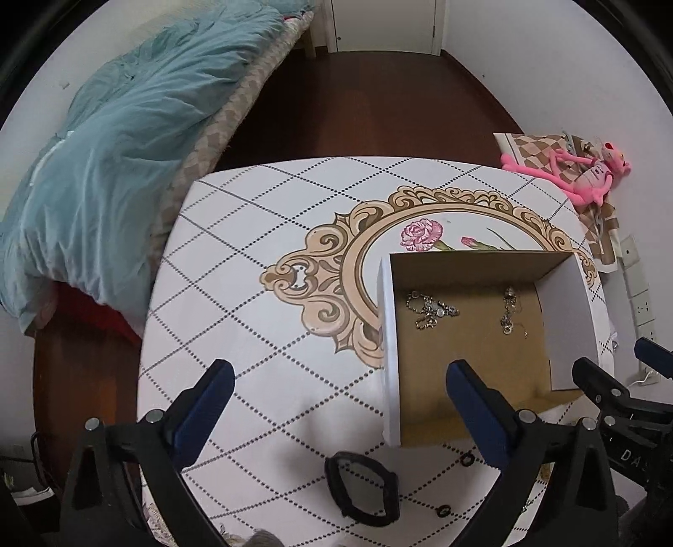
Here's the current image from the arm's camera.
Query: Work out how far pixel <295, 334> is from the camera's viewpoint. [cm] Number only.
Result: 22.1
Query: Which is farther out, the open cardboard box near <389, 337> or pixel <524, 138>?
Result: pixel <524, 138>
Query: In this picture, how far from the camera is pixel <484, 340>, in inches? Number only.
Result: 8.0
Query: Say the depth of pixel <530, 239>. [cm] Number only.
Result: 23.7
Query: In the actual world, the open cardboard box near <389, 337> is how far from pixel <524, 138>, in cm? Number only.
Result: 92.8
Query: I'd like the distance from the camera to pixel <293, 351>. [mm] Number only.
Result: 216
